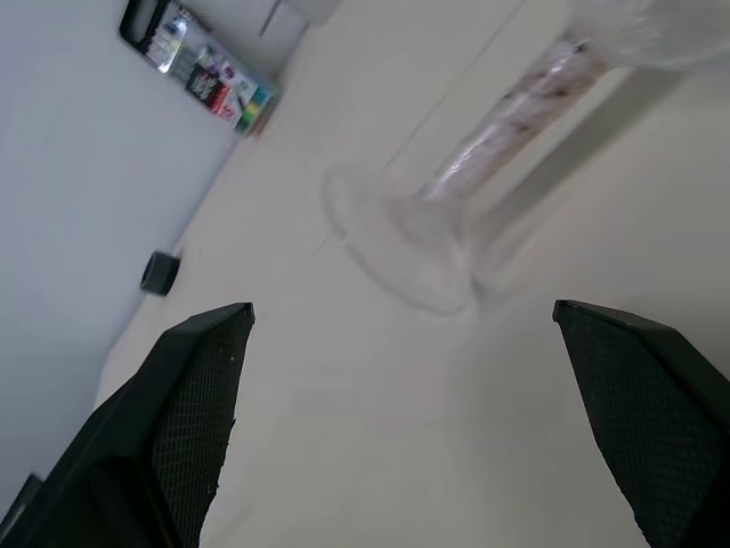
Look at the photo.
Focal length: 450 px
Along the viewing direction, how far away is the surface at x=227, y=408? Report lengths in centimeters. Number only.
8.4

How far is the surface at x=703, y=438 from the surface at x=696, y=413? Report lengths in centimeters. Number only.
0.3

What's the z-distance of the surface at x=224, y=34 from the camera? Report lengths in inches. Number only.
21.3

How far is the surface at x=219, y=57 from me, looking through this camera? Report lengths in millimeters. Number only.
511

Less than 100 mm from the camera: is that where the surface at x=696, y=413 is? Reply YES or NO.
YES

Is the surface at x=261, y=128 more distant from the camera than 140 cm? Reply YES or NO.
NO

